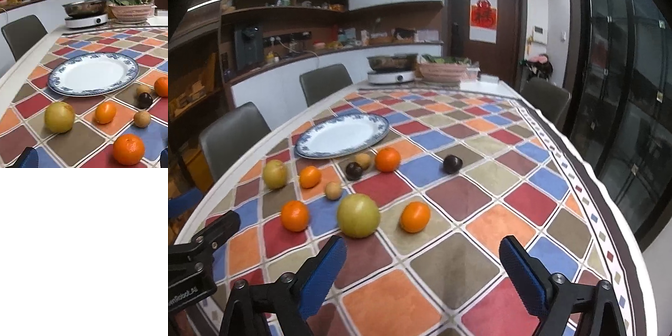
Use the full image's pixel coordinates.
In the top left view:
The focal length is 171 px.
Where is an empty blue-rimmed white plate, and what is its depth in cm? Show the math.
Position in the image: (93, 73)
Edge pixels: (47, 79), (138, 69)
Apparent size = √((138 − 47)² + (79 − 69)²) = 92 px
Actual size ≈ 21.4 cm
Distance from the camera = focal length × actual size / apparent size = 171 × 21.4 / 92 = 39.8 cm
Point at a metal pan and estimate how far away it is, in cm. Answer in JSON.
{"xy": [86, 8], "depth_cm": 78.6}
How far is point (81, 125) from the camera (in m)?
0.28
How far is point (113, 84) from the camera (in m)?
0.34
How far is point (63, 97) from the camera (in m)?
0.35
